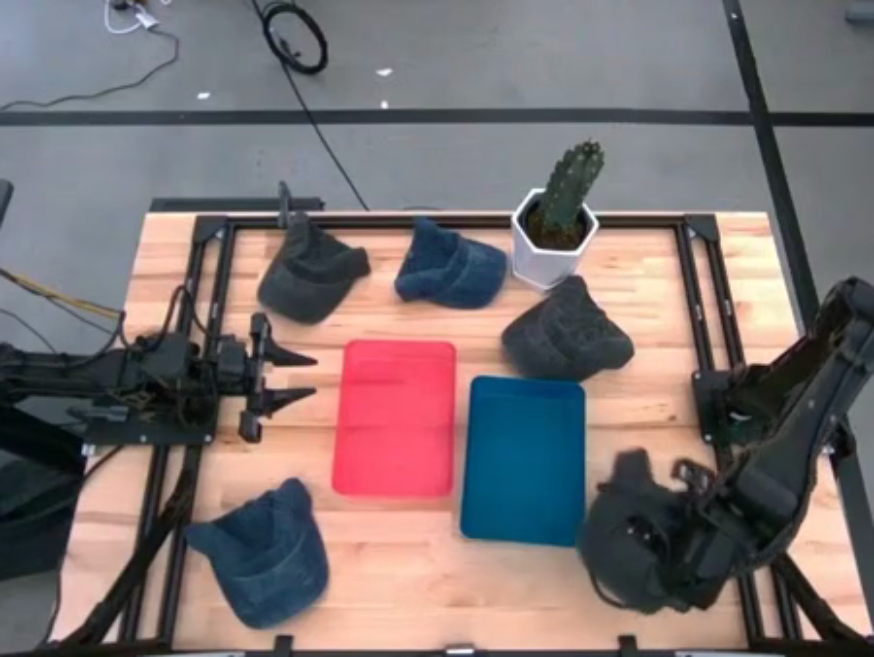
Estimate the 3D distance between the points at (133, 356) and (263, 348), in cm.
17.0
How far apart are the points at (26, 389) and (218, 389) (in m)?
0.304
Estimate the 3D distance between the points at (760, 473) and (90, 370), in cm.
84.4
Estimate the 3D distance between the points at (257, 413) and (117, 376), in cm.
20.1
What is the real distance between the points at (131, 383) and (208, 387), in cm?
10.8
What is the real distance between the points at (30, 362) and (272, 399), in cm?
34.4
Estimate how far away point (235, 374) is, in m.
0.805
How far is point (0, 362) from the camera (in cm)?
85.1
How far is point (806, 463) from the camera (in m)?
0.589
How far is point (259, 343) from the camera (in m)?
0.899
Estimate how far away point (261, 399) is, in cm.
83.8
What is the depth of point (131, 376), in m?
0.850
